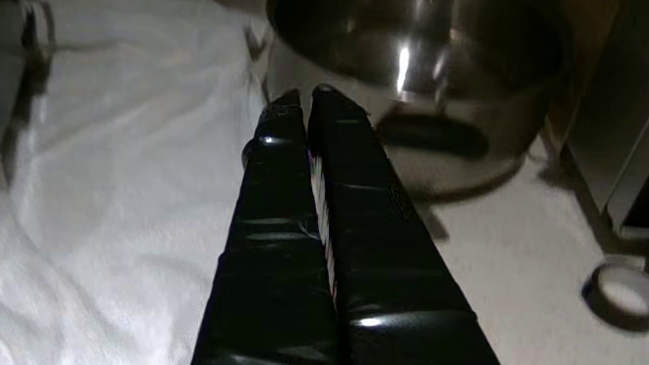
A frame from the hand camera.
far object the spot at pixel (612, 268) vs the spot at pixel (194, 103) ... spot at pixel (194, 103)
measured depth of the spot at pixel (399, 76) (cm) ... 61
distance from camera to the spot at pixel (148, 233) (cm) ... 46
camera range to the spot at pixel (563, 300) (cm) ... 46
